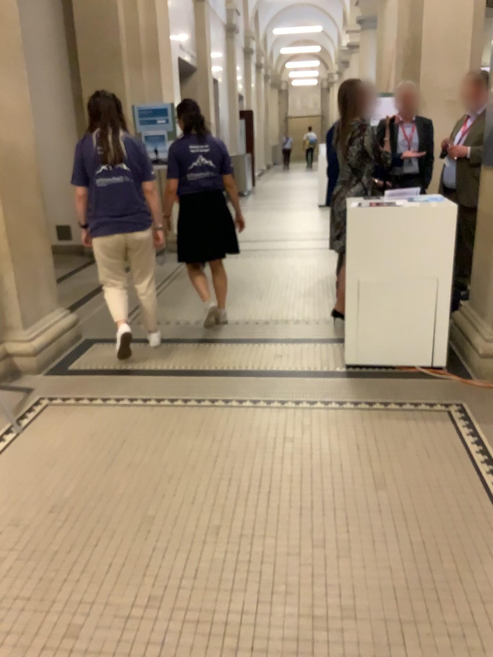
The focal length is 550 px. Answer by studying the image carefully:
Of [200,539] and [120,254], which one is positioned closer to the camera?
[200,539]

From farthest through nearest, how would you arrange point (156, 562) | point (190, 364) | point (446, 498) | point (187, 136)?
1. point (187, 136)
2. point (190, 364)
3. point (446, 498)
4. point (156, 562)

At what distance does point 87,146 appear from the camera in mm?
3389

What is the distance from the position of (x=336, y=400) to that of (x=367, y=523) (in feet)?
3.38

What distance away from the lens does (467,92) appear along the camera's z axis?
441 centimetres

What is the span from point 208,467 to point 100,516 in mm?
510

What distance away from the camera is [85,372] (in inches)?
139

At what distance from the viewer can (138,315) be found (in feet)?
13.1

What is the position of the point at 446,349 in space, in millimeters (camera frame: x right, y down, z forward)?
(1332, 184, 3639)

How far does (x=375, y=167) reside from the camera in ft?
13.2

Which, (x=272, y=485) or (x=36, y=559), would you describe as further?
(x=272, y=485)

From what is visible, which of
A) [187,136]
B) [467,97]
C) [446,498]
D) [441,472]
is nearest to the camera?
[446,498]

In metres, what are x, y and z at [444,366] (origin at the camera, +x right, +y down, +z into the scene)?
(1.22, 0.28, 3.39)

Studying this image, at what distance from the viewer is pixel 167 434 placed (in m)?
2.77

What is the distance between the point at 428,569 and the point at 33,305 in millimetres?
2891

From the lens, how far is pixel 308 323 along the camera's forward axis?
421 cm

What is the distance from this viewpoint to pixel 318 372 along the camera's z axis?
3.39 metres

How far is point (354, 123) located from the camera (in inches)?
153

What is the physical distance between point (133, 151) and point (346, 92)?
5.05 feet

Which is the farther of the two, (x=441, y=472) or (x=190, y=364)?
(x=190, y=364)

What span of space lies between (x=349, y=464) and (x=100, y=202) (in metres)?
2.19

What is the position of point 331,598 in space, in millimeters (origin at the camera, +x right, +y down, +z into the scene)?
(271, 874, 1737)

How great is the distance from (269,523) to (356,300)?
1.66 meters
